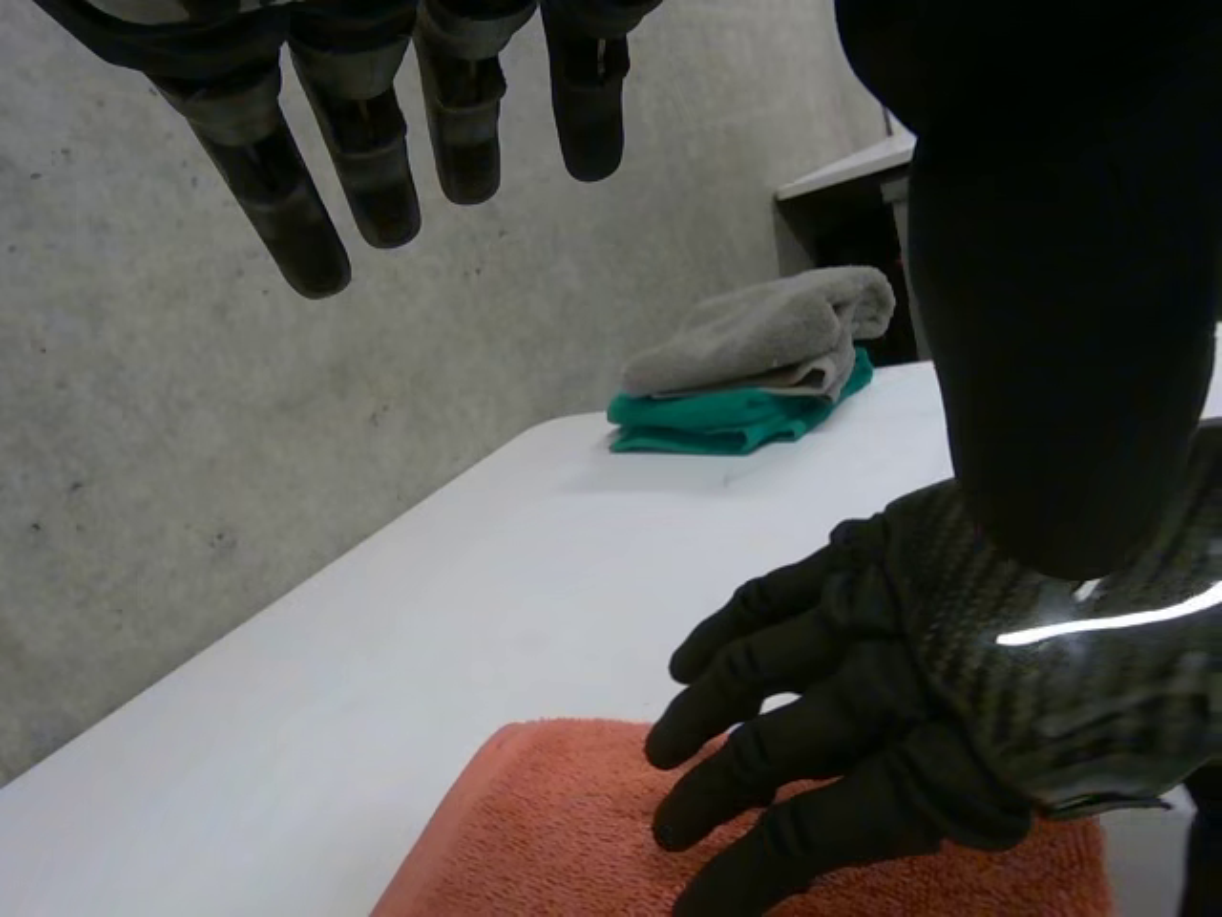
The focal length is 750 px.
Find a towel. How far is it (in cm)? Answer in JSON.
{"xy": [787, 333], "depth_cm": 59.5}
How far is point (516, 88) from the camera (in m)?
1.017
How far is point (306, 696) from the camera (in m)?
0.492
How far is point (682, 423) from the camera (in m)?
0.667
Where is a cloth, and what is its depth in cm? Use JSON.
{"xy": [736, 421], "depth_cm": 61.9}
